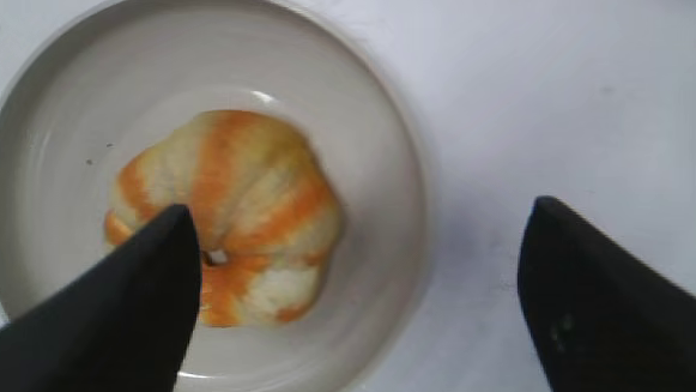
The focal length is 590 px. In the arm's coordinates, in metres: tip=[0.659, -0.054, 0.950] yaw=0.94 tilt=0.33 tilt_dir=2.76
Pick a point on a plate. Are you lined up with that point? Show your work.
Plate: at (377, 137)
Going straight down, the gripper lands at: (384, 144)
Error right in the picture ≈ -0.003 m
Error up in the picture ≈ 0.003 m
Picture right, in the arm's axes = (cos(yaw), sin(yaw)) = (cos(0.94), sin(0.94)) = (0.590, 0.808)
Picture up, in the arm's axes = (-sin(yaw), cos(yaw)) = (-0.808, 0.590)
Move = error right × picture right + error up × picture up = -0.003 × (0.590, 0.808) + 0.003 × (-0.808, 0.590) = (-0.004, -0.001) m
Target = tip + move = (0.659, -0.054) + (-0.004, -0.001) = (0.655, -0.055) m
Distance to move = √((-0.004)² + (-0.001)²) = 0.004 m
Lined up (within 0.02 m)? 0.004 < 0.02, so yes
